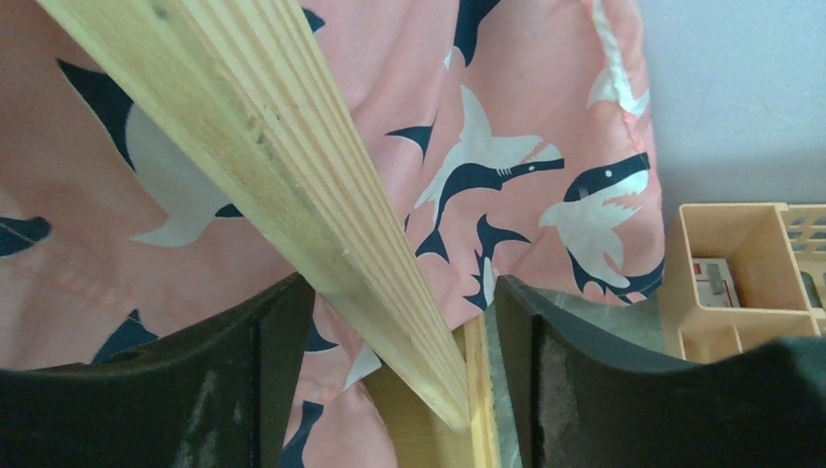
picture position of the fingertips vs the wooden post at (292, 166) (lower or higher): lower
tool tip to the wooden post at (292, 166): 7.3 centimetres
